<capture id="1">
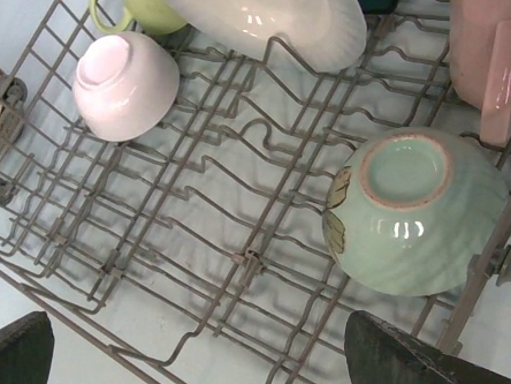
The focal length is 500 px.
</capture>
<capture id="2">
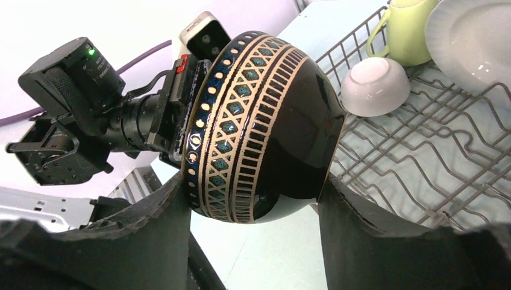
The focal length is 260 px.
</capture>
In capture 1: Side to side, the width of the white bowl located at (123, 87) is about 10.1 cm.
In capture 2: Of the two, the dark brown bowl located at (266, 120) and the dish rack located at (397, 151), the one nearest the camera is the dark brown bowl.
